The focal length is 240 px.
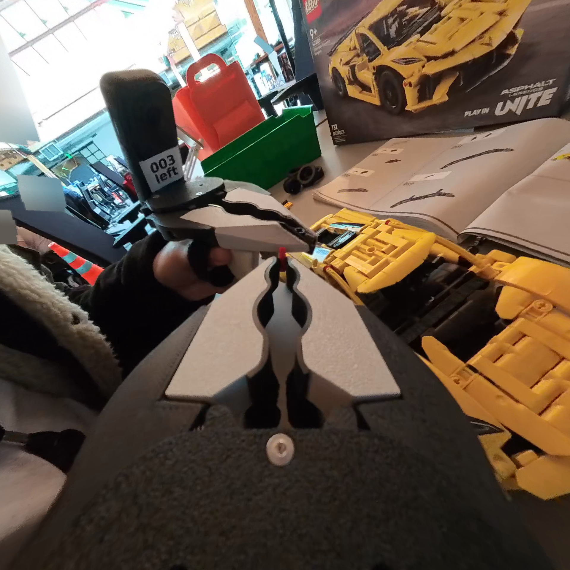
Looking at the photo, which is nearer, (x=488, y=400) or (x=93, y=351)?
(x=488, y=400)

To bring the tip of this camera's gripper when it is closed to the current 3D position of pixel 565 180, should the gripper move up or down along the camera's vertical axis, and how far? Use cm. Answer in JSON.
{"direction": "up", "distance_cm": 7.6}

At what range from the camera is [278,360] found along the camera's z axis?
23.4cm

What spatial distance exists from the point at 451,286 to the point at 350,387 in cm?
13.7

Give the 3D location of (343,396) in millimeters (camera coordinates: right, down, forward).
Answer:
(16, 30, 64)

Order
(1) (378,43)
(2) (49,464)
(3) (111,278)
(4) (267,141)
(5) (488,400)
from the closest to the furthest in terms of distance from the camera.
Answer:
(5) (488,400), (2) (49,464), (3) (111,278), (1) (378,43), (4) (267,141)

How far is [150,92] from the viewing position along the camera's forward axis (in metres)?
0.17

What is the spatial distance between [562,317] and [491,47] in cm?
37.0

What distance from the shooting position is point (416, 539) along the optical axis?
39 millimetres

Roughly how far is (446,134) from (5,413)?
62.1 centimetres

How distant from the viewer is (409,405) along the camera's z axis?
0.06 m

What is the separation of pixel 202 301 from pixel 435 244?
250 mm

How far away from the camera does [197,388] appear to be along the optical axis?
0.215ft

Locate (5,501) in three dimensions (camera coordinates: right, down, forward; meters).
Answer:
(-0.174, 0.134, 0.148)

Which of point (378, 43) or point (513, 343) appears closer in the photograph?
point (513, 343)

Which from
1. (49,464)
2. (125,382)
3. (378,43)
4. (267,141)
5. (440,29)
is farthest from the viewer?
(267,141)

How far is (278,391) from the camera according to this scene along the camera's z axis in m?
0.21

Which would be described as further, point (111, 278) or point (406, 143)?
point (406, 143)

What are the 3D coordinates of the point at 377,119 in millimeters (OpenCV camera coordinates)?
(177, -318, 458)

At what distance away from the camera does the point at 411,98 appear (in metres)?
0.39

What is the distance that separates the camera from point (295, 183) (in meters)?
0.48

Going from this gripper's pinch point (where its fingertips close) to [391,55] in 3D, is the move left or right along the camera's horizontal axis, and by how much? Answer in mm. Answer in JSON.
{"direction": "right", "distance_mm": 168}

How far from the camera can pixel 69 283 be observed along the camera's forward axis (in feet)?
7.99

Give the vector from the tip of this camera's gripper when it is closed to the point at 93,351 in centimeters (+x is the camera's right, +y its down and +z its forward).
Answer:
(-18.9, 8.1, 8.5)

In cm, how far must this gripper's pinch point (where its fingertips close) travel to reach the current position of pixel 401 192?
25.3

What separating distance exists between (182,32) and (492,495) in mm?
6486

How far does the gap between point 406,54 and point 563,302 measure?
1.407 ft
